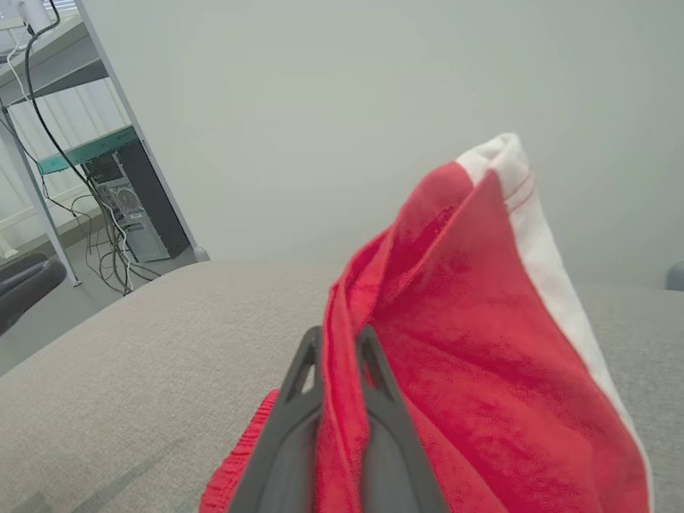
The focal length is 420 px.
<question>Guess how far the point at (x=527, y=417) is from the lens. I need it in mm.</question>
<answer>Depth: 117mm.</answer>
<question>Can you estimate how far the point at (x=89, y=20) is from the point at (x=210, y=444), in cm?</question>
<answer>About 95.9cm, straight-line.</answer>
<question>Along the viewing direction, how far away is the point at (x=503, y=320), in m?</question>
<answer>The camera is 0.121m from the point at (x=503, y=320).</answer>
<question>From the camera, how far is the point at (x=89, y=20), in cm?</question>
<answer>Maybe 87.8cm.</answer>
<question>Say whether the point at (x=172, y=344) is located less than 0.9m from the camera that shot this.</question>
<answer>yes</answer>
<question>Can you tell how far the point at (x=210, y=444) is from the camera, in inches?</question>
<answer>10.5in or so.</answer>
